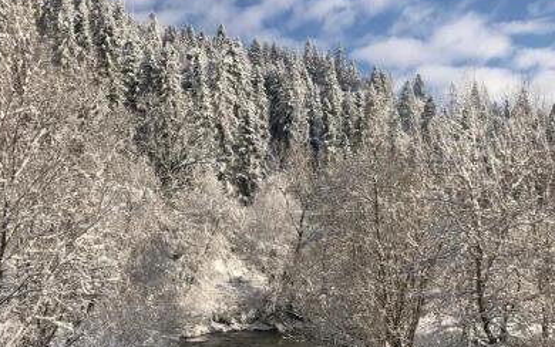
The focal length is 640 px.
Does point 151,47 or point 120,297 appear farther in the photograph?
point 151,47

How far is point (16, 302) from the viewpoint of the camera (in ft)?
35.3

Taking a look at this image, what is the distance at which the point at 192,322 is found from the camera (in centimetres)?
3847

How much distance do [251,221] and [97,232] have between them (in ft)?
136

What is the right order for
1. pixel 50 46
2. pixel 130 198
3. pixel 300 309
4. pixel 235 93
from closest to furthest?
pixel 50 46
pixel 130 198
pixel 300 309
pixel 235 93

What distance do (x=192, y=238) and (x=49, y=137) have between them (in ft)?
107

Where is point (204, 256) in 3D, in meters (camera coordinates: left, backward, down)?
(5.32, -46.12, 6.03)

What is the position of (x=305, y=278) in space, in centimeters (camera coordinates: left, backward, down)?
(-153, -3621, 587)

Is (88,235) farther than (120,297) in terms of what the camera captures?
No

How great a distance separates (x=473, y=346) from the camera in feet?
74.4

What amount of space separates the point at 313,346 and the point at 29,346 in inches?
906

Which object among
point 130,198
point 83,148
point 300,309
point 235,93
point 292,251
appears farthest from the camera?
point 235,93

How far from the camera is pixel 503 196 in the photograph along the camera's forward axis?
970 inches

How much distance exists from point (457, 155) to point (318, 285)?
38.8ft

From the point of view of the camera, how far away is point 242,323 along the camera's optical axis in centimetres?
4366

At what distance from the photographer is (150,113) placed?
52.3 metres

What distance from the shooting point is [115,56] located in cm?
6198

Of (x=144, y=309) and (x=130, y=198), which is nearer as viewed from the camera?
(x=144, y=309)

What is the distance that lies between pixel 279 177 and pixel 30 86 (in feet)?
171

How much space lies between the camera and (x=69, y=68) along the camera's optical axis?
1290 cm

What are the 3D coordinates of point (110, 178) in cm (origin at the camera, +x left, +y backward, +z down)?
(464, -1751, 13)

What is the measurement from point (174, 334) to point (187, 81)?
57.5 metres

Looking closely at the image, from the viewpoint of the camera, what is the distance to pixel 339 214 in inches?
1348
